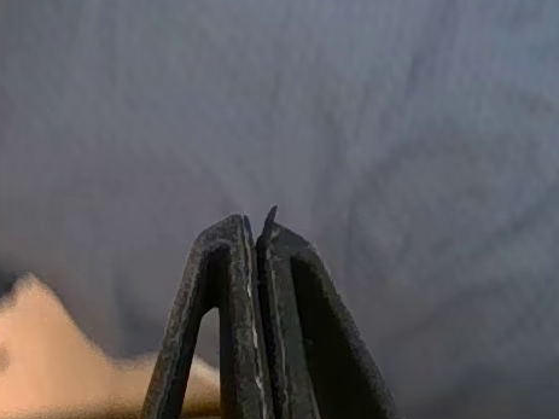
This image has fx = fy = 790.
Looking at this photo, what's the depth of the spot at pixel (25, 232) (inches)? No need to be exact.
around 16 inches

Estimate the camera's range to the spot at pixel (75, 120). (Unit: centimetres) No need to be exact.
around 36 centimetres

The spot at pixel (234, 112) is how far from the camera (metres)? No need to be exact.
around 0.36 metres

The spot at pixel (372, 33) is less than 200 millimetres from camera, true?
no

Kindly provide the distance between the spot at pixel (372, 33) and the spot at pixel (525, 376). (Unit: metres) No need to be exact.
around 0.20 metres

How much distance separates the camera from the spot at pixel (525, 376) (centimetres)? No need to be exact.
around 42 centimetres

